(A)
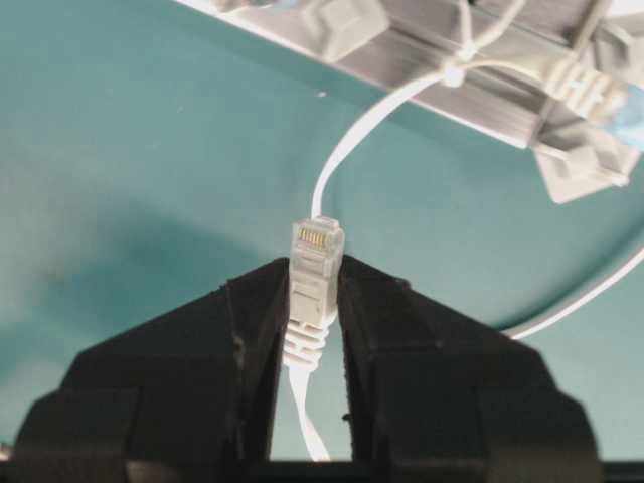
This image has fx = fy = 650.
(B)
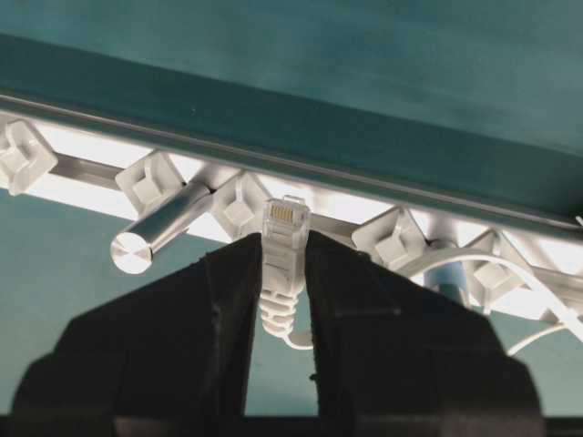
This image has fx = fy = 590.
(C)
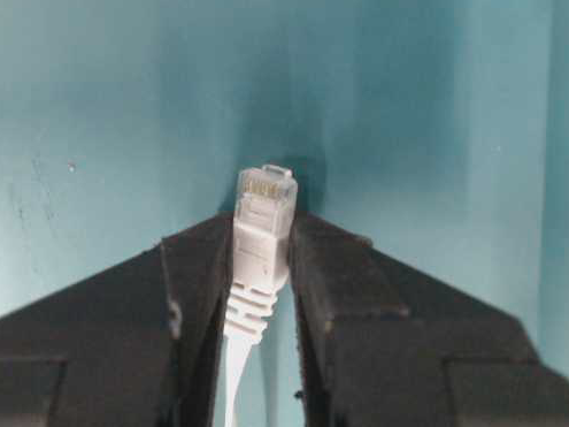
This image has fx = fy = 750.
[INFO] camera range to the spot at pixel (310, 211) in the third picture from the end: 232 mm
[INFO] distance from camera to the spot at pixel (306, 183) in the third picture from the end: 229 mm
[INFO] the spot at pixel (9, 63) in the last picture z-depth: 155 mm
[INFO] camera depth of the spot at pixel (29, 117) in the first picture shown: 244 mm
